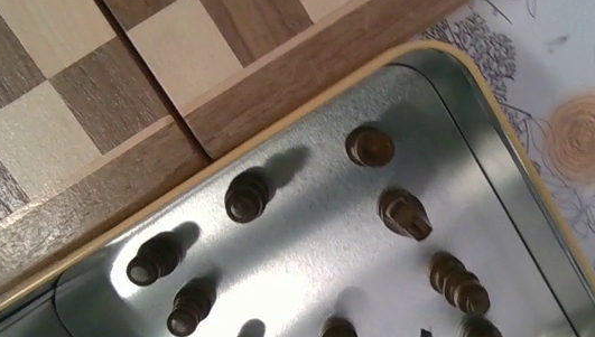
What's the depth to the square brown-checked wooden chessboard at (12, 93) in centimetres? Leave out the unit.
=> 17.7
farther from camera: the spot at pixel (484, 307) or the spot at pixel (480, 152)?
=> spot at pixel (480, 152)
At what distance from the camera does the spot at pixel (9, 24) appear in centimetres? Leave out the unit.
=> 17.5
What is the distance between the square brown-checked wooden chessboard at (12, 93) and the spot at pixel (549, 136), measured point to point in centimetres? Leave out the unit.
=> 20.9
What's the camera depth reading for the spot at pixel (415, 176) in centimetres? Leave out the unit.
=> 19.9
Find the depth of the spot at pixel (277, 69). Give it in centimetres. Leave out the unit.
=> 17.6
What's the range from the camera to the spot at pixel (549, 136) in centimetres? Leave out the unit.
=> 20.2
